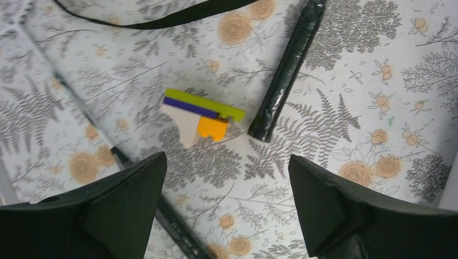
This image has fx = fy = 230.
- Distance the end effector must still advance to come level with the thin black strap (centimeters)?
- 21.1 centimetres
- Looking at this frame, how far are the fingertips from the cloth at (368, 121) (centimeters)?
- 21.6 centimetres
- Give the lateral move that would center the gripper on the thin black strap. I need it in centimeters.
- Left: 4.6 centimetres
